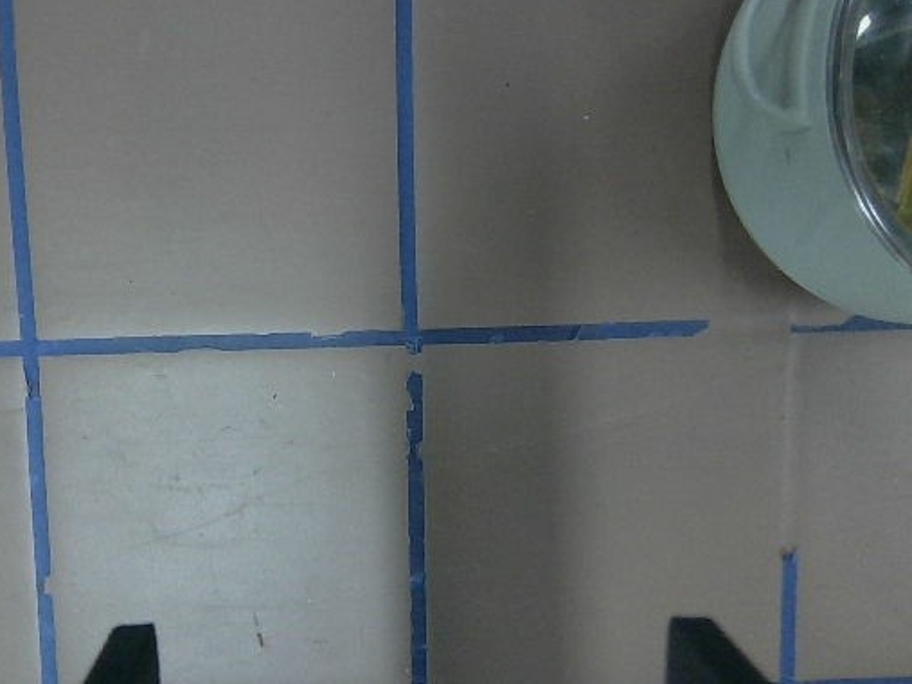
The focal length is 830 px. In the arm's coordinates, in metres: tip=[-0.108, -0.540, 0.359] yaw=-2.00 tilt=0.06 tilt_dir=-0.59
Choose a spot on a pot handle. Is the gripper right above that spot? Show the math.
Pot handle: at (786, 103)
Spot straight below the gripper: (360, 400)
Gap right in the image ≈ 0.203 m
Gap up in the image ≈ 0.155 m
Image right, in the arm's axes = (cos(yaw), sin(yaw)) = (cos(-2.00), sin(-2.00)) = (-0.416, -0.909)
Image up, in the arm's axes = (-sin(yaw), cos(yaw)) = (0.909, -0.416)
Move = gap right * image right + gap up * image up = 0.203 * (-0.416, -0.909) + 0.155 * (0.909, -0.416) = (0.056, -0.249) m
Target = tip + move = (-0.108, -0.540) + (0.056, -0.249) = (-0.052, -0.789) m
Distance to move = sqrt(0.056^2 + (-0.249)^2) = 0.255 m
Lined up (within 0.02 m)? 0.255 >= 0.02, so no
